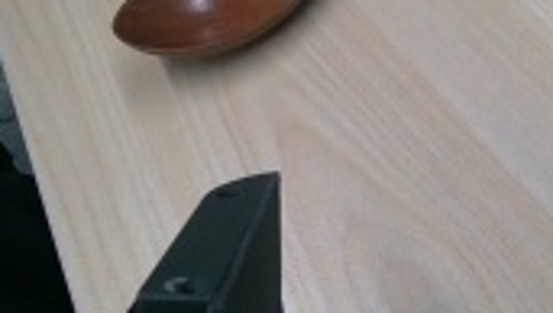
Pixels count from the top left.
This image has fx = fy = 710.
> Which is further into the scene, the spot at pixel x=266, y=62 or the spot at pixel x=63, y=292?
the spot at pixel x=63, y=292
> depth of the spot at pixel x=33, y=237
0.316m
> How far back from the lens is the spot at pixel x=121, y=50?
0.237m
